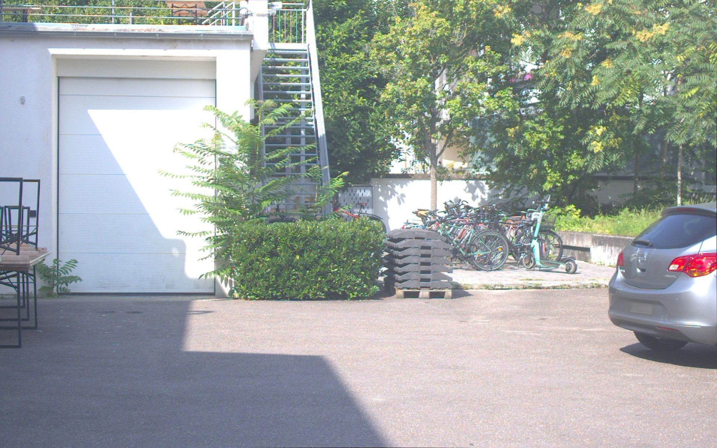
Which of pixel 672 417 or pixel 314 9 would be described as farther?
pixel 314 9

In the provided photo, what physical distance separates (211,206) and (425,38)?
27.1ft

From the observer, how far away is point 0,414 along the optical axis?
8.38 m

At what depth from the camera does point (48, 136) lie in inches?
753

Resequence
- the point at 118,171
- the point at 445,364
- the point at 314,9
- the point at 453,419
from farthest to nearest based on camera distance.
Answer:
the point at 314,9 > the point at 118,171 > the point at 445,364 > the point at 453,419

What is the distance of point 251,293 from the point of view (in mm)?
19393

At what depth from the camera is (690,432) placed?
27.0 ft

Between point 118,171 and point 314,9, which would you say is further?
point 314,9

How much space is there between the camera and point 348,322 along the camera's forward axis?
1493cm

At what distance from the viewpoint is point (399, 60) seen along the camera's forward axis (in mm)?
26938

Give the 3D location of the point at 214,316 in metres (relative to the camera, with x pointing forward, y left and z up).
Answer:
(15.16, 1.68, -1.15)

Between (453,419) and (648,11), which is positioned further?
(648,11)

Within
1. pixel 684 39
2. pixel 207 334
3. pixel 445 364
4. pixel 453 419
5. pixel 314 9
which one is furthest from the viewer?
pixel 314 9

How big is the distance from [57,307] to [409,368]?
671 cm

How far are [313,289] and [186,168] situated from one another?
3.69 m

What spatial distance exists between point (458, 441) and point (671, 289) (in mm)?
3997

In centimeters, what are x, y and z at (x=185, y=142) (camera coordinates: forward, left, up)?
(2005, 268, 119)

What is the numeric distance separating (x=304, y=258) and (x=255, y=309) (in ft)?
4.88

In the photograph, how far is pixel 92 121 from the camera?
19.9 meters

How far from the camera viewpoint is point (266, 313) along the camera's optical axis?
1574cm

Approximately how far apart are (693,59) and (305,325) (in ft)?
42.4

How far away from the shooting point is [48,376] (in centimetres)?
1007

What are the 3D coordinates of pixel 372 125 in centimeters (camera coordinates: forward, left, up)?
(3062, -38, 223)
